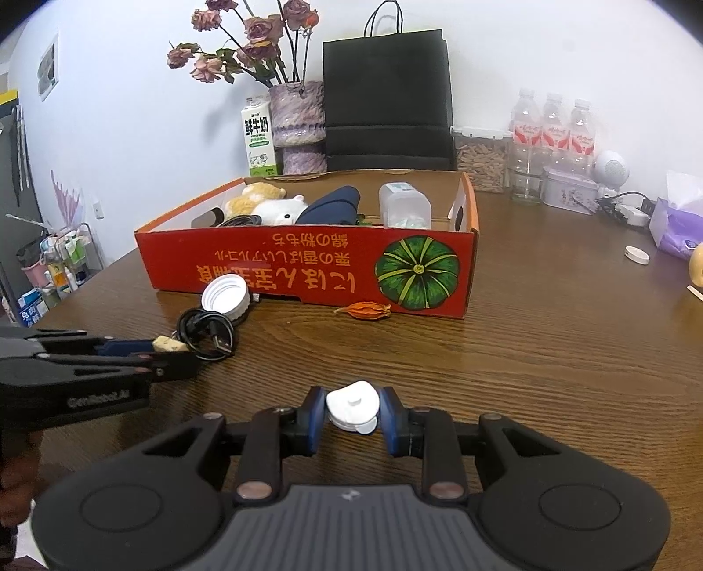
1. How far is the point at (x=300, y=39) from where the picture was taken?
51.7 cm.
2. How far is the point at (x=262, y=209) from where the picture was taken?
37.9 cm.
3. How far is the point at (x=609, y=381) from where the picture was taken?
17.3 cm.
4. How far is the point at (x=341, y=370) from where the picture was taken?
21.1 cm.
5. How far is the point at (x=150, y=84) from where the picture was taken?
76.1 cm.
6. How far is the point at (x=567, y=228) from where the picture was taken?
40.4 cm.
